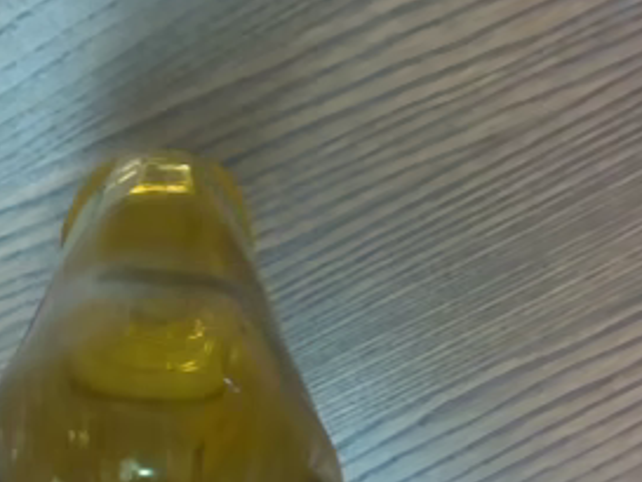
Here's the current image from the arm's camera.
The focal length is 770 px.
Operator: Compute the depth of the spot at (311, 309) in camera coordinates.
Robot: Approximately 31.8 cm
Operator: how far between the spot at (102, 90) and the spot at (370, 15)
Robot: Approximately 10.3 cm
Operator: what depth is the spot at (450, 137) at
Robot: Approximately 31.2 cm
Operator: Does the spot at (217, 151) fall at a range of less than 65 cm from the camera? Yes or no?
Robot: Yes
